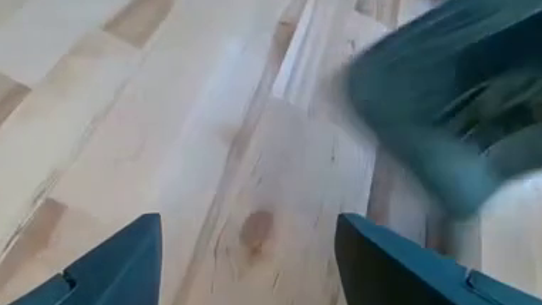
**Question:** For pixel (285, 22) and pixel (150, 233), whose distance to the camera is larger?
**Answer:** pixel (285, 22)

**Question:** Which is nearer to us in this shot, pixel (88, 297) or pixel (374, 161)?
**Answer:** pixel (88, 297)

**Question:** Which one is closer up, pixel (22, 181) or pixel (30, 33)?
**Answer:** pixel (22, 181)

